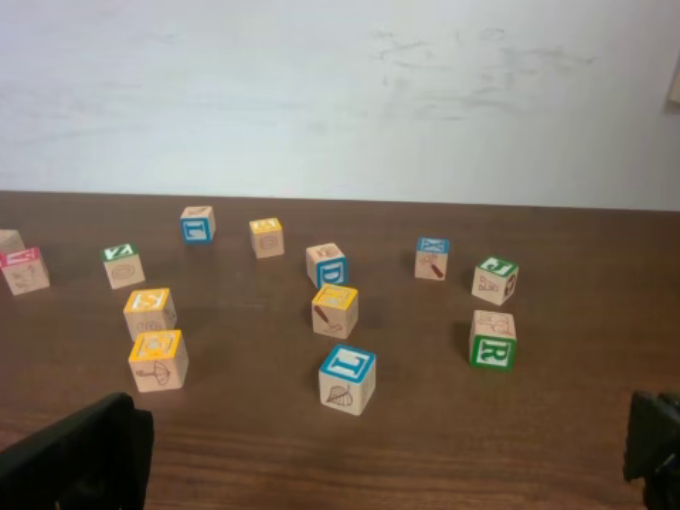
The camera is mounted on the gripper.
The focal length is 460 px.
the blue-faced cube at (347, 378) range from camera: 299 mm
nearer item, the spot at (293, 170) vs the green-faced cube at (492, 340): the green-faced cube at (492, 340)
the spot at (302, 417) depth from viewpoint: 313 mm
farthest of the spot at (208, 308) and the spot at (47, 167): the spot at (47, 167)
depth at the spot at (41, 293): 450 mm
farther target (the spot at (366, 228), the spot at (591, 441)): the spot at (366, 228)
